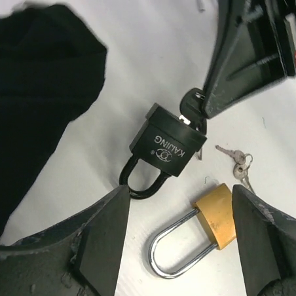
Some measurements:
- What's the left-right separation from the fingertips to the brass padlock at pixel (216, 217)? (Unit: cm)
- right by 3.6 cm
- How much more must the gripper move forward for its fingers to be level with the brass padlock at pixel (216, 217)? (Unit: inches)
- 1.6 in
